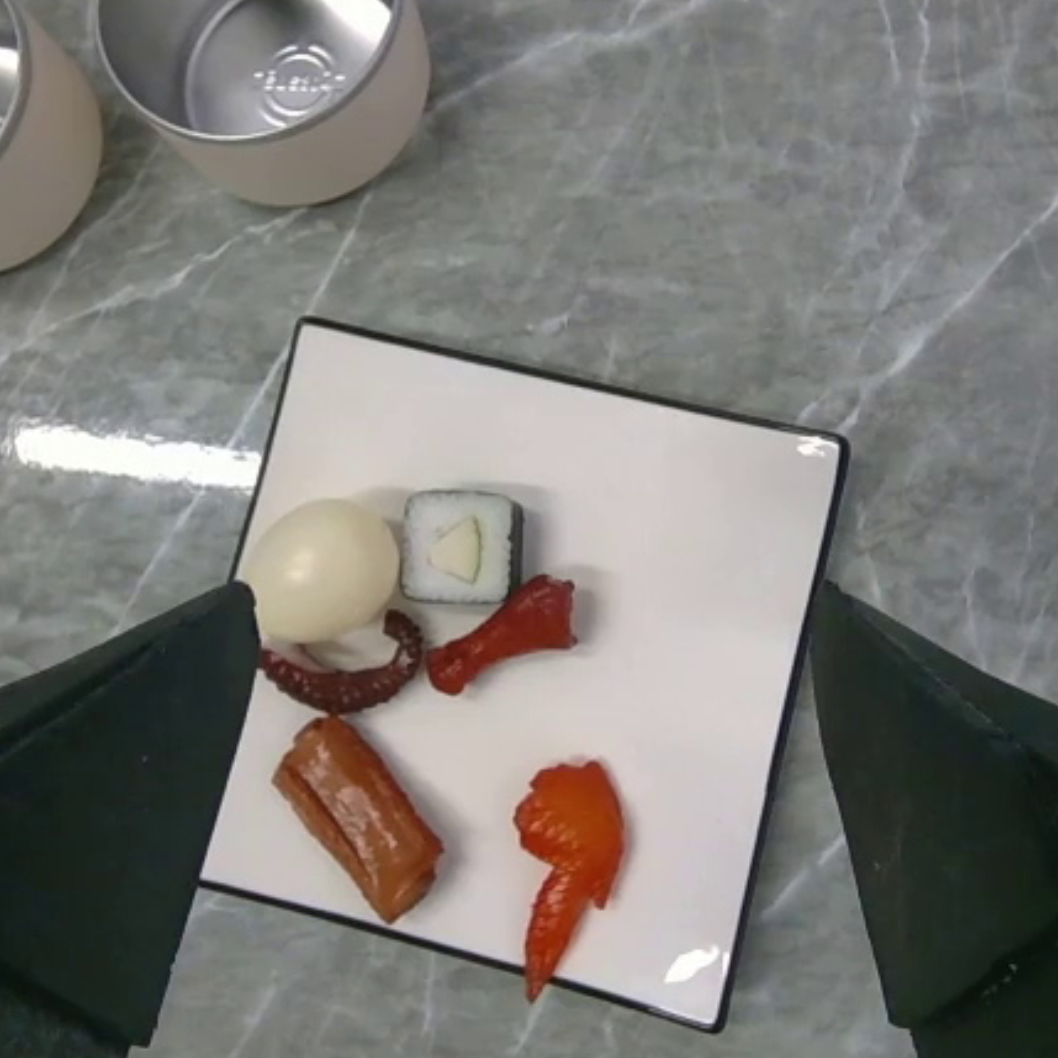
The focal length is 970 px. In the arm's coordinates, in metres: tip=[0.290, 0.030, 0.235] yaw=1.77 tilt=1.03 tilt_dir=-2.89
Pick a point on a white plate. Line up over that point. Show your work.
White plate: at (686, 519)
Going straight down, the gripper lands at: (604, 630)
Offset right in the image: about 0.031 m
Offset up in the image: about 0.041 m
Image right, in the arm's axes = (cos(yaw), sin(yaw)) = (cos(1.77), sin(1.77)) = (-0.198, 0.980)
Image up, in the arm's axes = (-sin(yaw), cos(yaw)) = (-0.980, -0.198)
Move = offset right * image right + offset up * image up = 0.031 * (-0.198, 0.980) + 0.041 * (-0.980, -0.198) = (-0.046, 0.022) m
Goal = tip + move = (0.290, 0.030) + (-0.046, 0.022) = (0.244, 0.052) m
Distance to move = sqrt((-0.046)^2 + 0.022^2) = 0.051 m
Lined up before the move (within 0.02 m)? 0.051 >= 0.02, so no
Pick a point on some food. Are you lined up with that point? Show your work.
Food: at (331, 778)
Going straight down, the gripper lands at: (604, 630)
Offset right in the image: about -0.098 m
Offset up in the image: about -0.053 m
Image right, in the arm's axes = (cos(yaw), sin(yaw)) = (cos(1.77), sin(1.77)) = (-0.198, 0.980)
Image up, in the arm's axes = (-sin(yaw), cos(yaw)) = (-0.980, -0.198)
Move = offset right * image right + offset up * image up = -0.098 * (-0.198, 0.980) + (-0.053) * (-0.980, -0.198) = (0.071, -0.086) m
Goal = tip + move = (0.290, 0.030) + (0.071, -0.086) = (0.361, -0.056) m
Distance to move = sqrt(0.071^2 + (-0.086)^2) = 0.112 m
Lined up (within 0.02 m)? 0.112 >= 0.02, so no
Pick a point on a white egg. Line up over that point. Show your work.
White egg: at (321, 570)
Going straight down, the gripper lands at: (604, 630)
Offset right in the image: about -0.096 m
Offset up in the image: about 0.019 m
Image right, in the arm's axes = (cos(yaw), sin(yaw)) = (cos(1.77), sin(1.77)) = (-0.198, 0.980)
Image up, in the arm's axes = (-sin(yaw), cos(yaw)) = (-0.980, -0.198)
Move = offset right * image right + offset up * image up = -0.096 * (-0.198, 0.980) + 0.019 * (-0.980, -0.198) = (0.000, -0.098) m
Goal = tip + move = (0.290, 0.030) + (0.000, -0.098) = (0.290, -0.068) m
Distance to move = sqrt(0.000^2 + (-0.098)^2) = 0.098 m
Lined up before the move (within 0.02 m)? 0.098 >= 0.02, so no
